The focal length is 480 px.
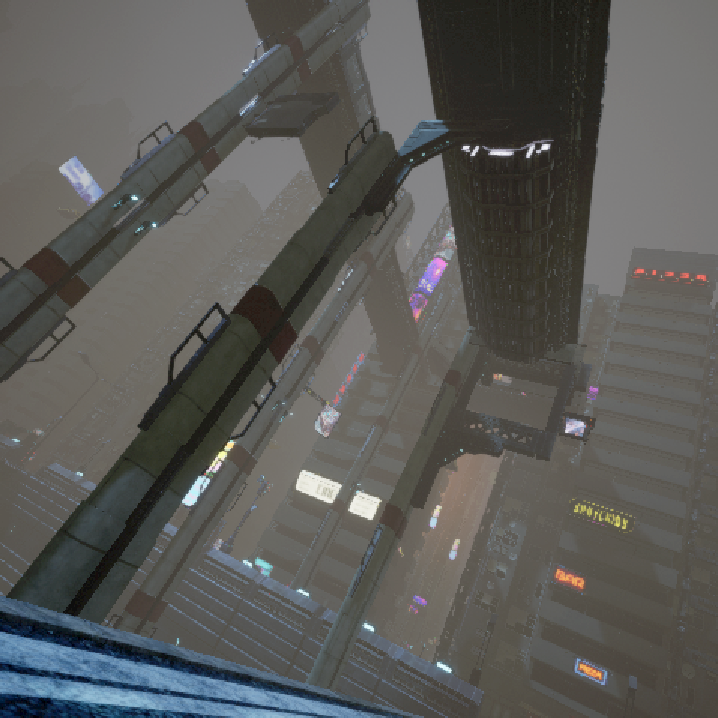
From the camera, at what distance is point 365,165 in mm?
16050

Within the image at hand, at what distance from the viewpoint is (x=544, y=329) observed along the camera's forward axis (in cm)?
2305

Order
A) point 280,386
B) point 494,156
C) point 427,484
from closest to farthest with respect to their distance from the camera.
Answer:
point 494,156 < point 427,484 < point 280,386

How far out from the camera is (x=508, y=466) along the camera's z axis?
5049cm

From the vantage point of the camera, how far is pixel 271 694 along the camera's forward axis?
4.45 m

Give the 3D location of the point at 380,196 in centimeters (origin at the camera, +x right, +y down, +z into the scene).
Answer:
(75, -542, 1592)

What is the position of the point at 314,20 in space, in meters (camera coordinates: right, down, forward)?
(-2.50, -19.52, 27.62)

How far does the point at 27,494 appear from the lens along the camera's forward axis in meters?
50.0

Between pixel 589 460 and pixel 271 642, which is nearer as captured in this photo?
pixel 271 642

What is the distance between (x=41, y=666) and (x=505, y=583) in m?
46.8

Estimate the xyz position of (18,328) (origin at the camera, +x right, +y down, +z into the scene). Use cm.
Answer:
(-1231, -113, 1794)

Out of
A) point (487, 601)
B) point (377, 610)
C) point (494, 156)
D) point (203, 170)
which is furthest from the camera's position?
point (377, 610)

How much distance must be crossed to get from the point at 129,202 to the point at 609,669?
44146 mm

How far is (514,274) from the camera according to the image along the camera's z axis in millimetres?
20358

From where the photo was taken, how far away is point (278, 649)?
34164 mm

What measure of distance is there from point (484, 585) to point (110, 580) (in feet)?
129

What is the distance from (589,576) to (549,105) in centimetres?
3843

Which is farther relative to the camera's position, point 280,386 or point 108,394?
point 108,394

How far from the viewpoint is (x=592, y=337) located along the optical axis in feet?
188

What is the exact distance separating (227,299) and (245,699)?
7981 centimetres

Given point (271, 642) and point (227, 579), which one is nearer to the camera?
point (271, 642)

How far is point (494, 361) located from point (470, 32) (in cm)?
2121

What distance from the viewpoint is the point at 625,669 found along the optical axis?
35.6m
